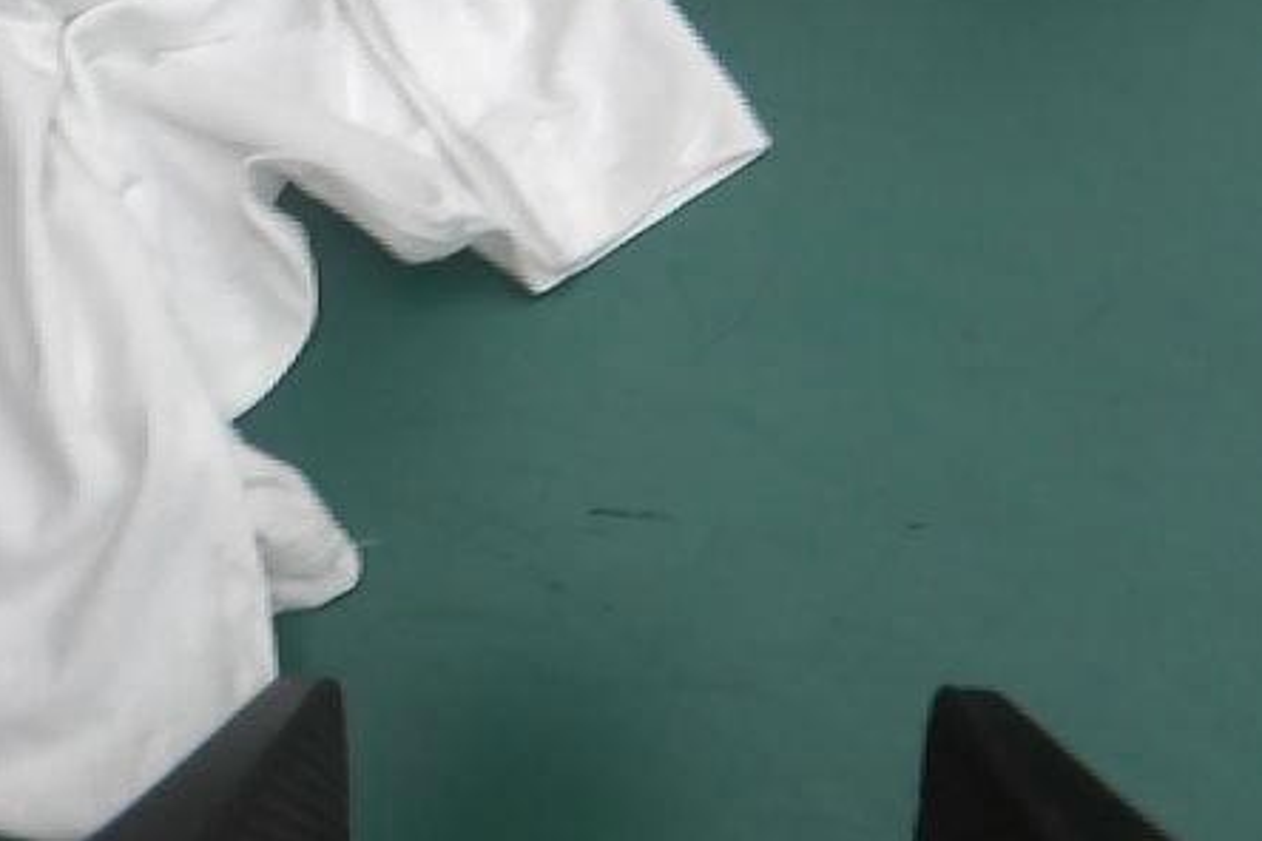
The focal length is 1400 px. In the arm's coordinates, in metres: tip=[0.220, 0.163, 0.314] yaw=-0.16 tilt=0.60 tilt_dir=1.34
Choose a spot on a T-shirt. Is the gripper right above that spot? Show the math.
T-shirt: at (27, 311)
Where the gripper would land: (565, 764)
Gap right in the image: about -0.126 m
Gap up in the image: about 0.098 m
Image right, in the arm's axes = (cos(yaw), sin(yaw)) = (cos(-0.16), sin(-0.16)) = (0.987, -0.159)
Image up, in the arm's axes = (-sin(yaw), cos(yaw)) = (0.159, 0.987)
Move = gap right * image right + gap up * image up = -0.126 * (0.987, -0.159) + 0.098 * (0.159, 0.987) = (-0.109, 0.117) m
New position = tip + move = (0.220, 0.163) + (-0.109, 0.117) = (0.111, 0.280) m
Distance to move = sqrt((-0.109)^2 + 0.117^2) = 0.160 m
Lined up (within 0.02 m)? 0.160 >= 0.02, so no
